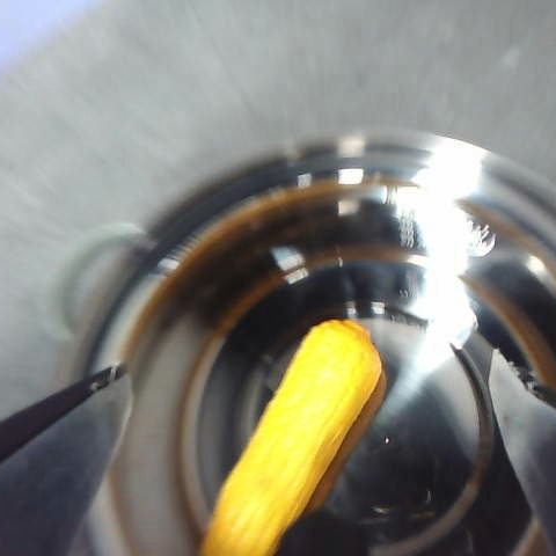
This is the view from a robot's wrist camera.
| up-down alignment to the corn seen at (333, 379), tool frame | down 6.3 centimetres |
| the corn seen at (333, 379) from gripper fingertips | 11.7 centimetres |
